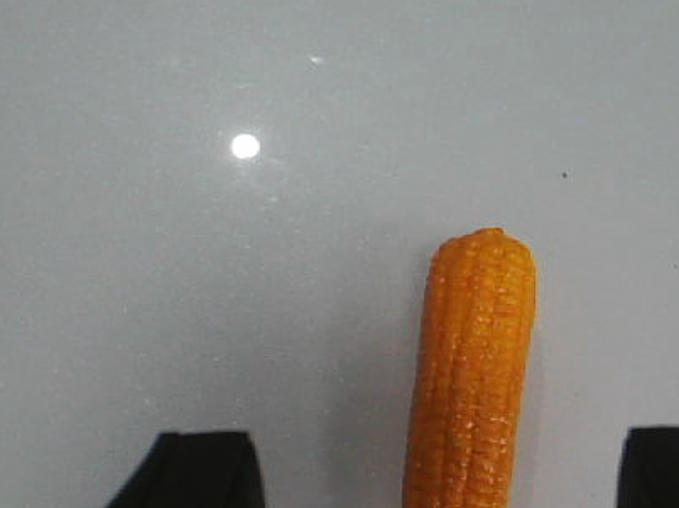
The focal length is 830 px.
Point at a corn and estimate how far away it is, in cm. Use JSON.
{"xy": [475, 409], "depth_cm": 29.6}
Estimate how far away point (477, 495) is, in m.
0.289
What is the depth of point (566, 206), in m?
0.378
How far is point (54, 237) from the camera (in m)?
0.354
